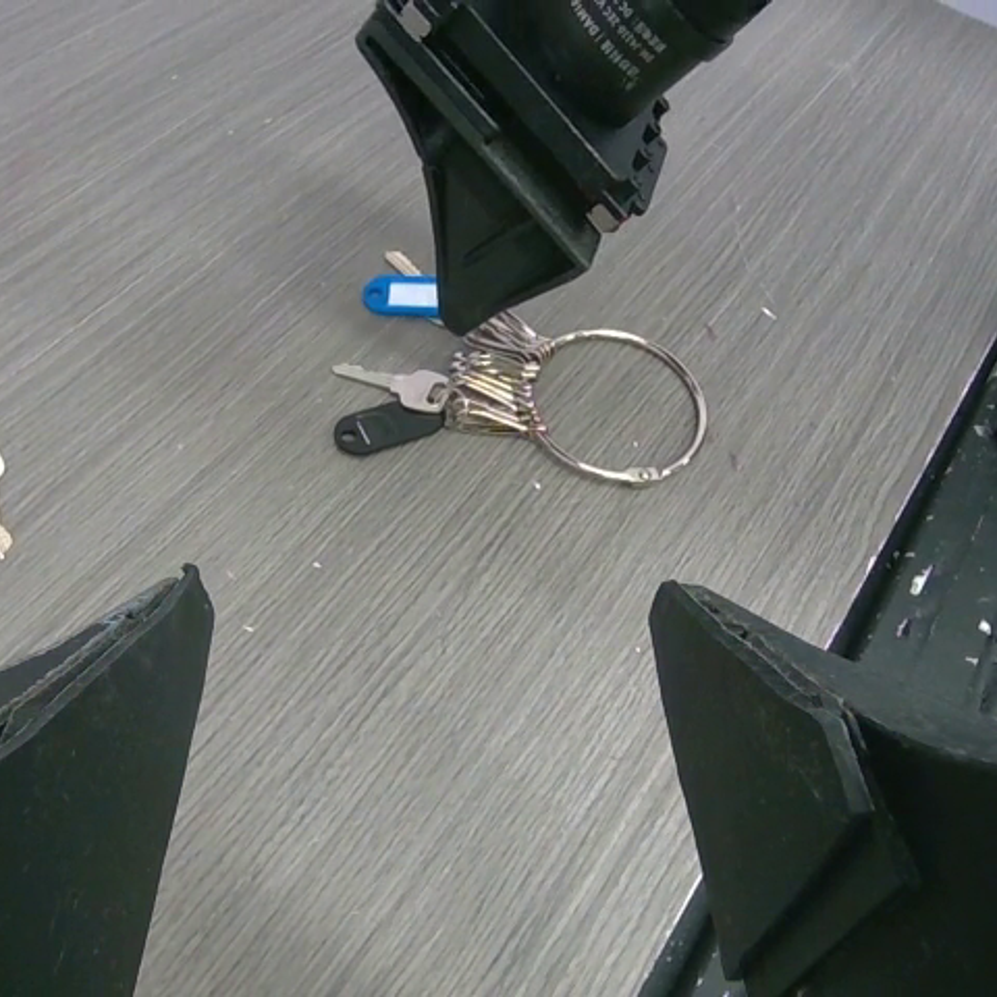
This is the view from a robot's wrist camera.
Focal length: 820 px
The separation between the fingertips and the black tag at [372, 430] measures 0.195 metres.
The side offset from the fingertips to the blue-tagged key at [391, 295] works out to 0.024 metres left.
To be level with the blue-tagged key at [391, 295], the gripper must still advance 0.230 metres.
